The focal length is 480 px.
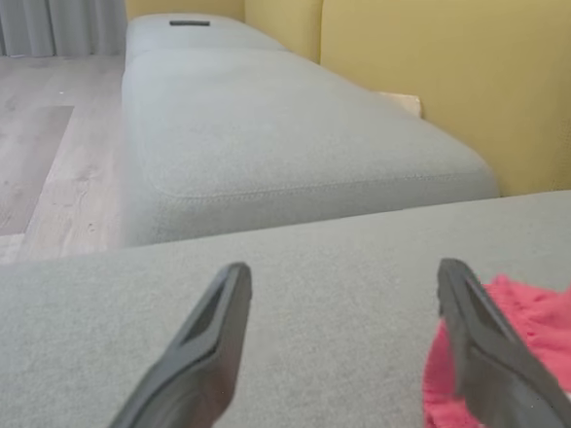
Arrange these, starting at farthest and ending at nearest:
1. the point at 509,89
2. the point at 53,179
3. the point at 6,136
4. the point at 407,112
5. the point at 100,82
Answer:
the point at 100,82 > the point at 6,136 > the point at 53,179 > the point at 407,112 > the point at 509,89

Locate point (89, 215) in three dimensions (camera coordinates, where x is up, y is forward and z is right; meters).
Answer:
(-0.005, 1.270, -0.493)

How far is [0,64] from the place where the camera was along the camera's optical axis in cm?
304.7

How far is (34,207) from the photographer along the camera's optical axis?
1.304 metres

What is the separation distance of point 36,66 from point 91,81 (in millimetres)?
576

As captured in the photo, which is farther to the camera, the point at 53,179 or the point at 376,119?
the point at 53,179

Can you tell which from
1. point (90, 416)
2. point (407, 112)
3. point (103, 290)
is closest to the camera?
point (90, 416)

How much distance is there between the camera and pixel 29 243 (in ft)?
3.749

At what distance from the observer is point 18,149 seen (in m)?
1.707

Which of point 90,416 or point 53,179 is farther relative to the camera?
point 53,179

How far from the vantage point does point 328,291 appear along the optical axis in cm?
33.7

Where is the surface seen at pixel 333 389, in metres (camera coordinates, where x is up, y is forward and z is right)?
(-0.095, 0.253, 0.026)

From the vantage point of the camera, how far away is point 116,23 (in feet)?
11.116

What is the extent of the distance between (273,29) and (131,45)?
1.958ft

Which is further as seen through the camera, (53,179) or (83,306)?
(53,179)

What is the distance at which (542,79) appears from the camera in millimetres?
688

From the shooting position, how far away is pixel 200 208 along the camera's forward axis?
1.988 feet

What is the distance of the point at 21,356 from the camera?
284mm

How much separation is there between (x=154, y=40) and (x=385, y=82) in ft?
2.895

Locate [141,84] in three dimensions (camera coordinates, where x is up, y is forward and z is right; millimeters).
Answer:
(291, 1120, -319)

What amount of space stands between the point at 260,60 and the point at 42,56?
2592mm

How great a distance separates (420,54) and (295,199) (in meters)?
0.575

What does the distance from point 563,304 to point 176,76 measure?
3.344ft
